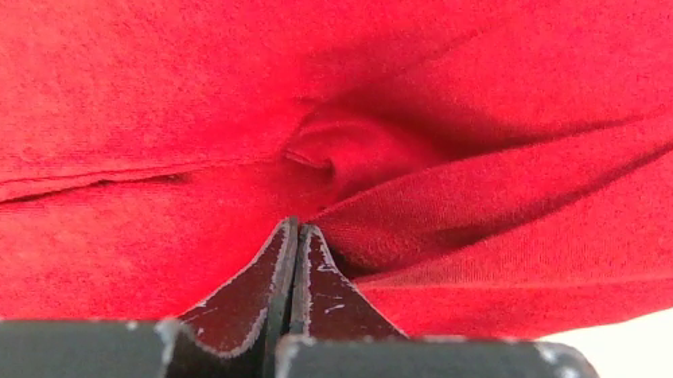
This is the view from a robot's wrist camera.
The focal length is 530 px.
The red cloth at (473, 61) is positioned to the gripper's right.
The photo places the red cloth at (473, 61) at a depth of 0.16 m.
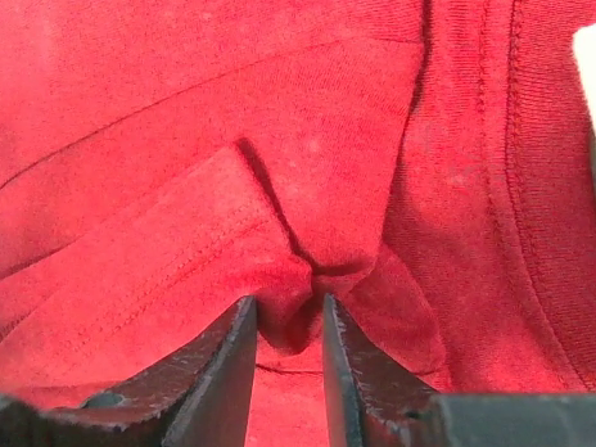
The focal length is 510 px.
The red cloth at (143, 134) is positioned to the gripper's left.
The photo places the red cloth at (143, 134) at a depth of 0.16 m.
